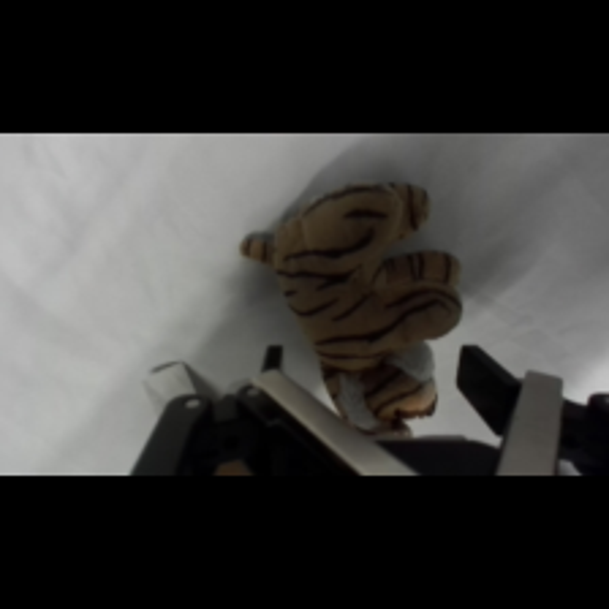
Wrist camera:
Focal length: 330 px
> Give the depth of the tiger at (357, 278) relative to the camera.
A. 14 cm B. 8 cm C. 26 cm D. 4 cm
A
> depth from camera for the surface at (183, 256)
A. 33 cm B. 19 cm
B
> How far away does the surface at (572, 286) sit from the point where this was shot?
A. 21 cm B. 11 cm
A
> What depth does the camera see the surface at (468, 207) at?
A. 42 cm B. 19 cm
B
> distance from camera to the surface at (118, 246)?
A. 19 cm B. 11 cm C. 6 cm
A
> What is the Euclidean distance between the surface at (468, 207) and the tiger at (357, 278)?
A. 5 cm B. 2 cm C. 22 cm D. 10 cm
D
